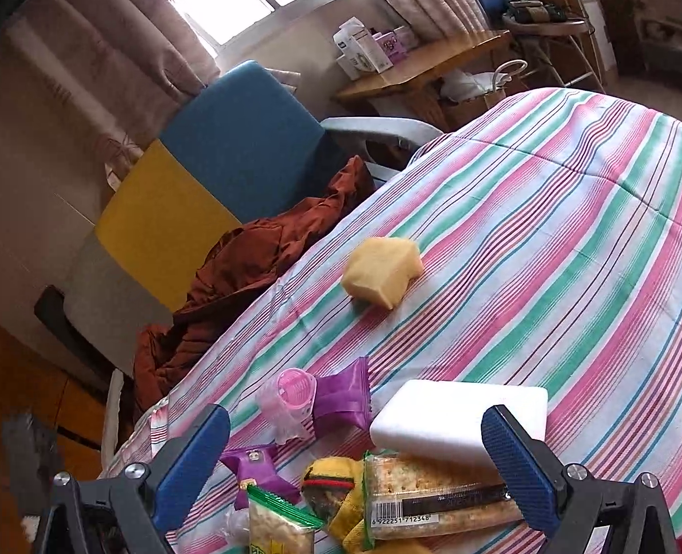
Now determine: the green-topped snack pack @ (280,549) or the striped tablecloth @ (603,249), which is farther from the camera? the striped tablecloth
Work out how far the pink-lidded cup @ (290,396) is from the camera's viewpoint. approx. 22.1 centimeters
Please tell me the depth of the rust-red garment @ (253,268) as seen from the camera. approx. 51.6 centimeters
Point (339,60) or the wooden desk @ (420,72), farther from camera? point (339,60)
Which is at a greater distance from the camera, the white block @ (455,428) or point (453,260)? point (453,260)
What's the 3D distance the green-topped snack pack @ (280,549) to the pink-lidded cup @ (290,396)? approx. 11.9 centimeters
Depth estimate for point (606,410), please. approx. 11.5 centimeters
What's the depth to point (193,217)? approx. 82.6 centimeters
